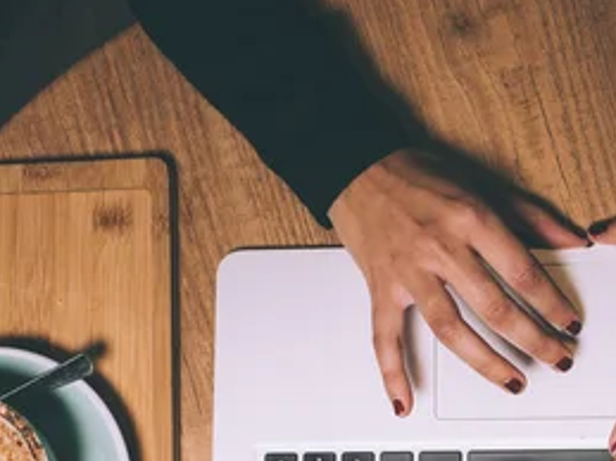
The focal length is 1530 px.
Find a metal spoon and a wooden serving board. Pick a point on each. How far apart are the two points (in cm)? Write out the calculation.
Metal spoon: at (55, 376), depth ≈ 74.6 cm
Wooden serving board: at (58, 305), depth ≈ 76.6 cm
Offset in the image plane ≈ 3.6 cm
Depth offset = 76.6 − 74.6 = 2.0 cm
Straight-line distance = √(offset in the image plane² + depth offset²) = √(3.6² + 2.0²) = 4.1 cm
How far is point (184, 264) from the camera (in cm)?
76.9
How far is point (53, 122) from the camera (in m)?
0.779
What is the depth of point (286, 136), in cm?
74.4
